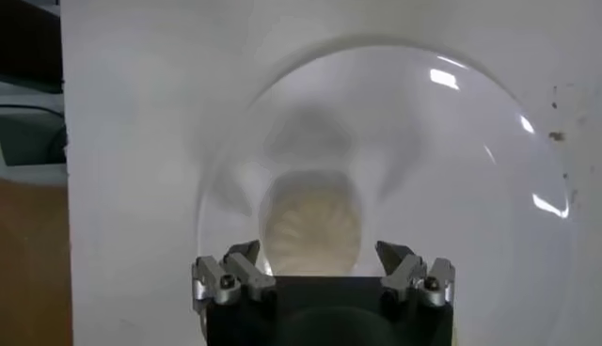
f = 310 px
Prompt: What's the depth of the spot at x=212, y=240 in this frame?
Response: 25.4 cm.

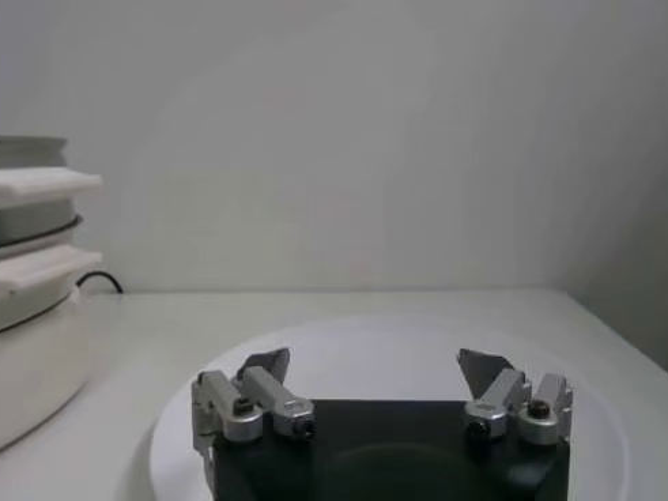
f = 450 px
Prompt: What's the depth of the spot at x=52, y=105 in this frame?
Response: 63.9 cm.

